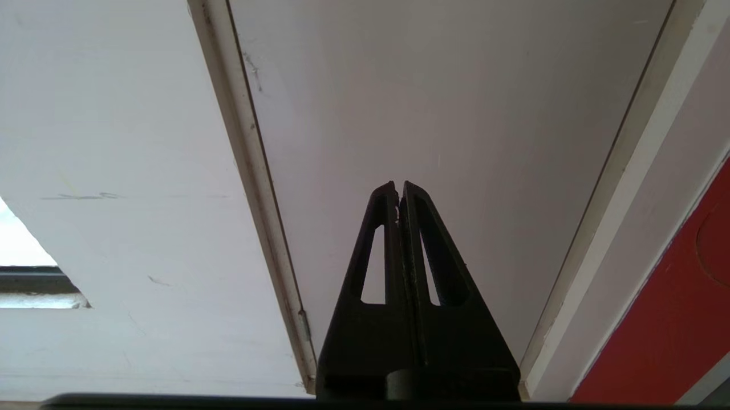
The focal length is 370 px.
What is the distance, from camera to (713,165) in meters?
0.503

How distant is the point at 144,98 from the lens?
1.598 ft

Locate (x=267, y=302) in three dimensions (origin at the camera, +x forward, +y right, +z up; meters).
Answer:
(0.757, -0.199, -0.183)

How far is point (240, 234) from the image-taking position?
0.638 metres

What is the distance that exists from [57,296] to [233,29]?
2.536ft

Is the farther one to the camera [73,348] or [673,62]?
[73,348]

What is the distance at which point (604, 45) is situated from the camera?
0.450 metres

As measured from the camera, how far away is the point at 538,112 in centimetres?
50.7

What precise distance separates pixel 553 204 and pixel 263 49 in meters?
0.492

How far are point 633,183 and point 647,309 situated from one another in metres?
0.252

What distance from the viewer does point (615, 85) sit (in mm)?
480

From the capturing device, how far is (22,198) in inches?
24.25

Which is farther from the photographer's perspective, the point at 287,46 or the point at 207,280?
the point at 207,280

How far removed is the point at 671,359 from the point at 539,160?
384mm

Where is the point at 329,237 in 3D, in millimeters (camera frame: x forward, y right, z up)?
(673, -66, -47)

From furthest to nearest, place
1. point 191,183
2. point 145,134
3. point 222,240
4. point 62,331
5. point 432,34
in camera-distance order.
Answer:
1. point 62,331
2. point 222,240
3. point 191,183
4. point 145,134
5. point 432,34

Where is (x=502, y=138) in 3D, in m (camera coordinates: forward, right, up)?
(0.534, 0.194, 0.105)

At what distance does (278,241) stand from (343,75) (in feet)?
1.092

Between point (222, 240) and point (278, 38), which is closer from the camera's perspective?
point (278, 38)

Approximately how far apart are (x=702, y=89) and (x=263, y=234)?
0.648m

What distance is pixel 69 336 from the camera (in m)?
0.893

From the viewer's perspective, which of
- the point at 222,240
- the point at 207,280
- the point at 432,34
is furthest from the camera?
the point at 207,280

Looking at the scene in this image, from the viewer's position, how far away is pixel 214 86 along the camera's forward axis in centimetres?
47.4
